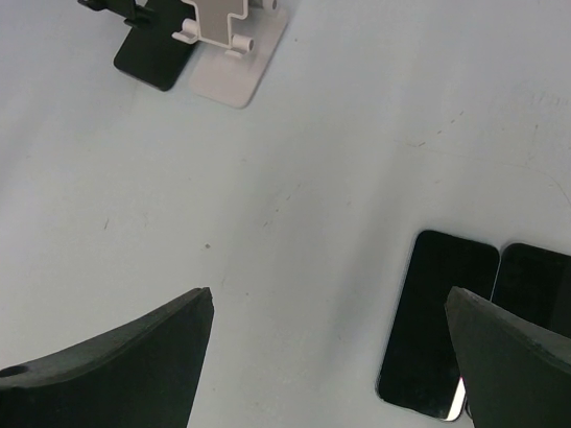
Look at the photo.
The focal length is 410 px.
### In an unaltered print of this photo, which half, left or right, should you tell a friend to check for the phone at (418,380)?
right

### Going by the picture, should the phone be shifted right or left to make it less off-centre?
left

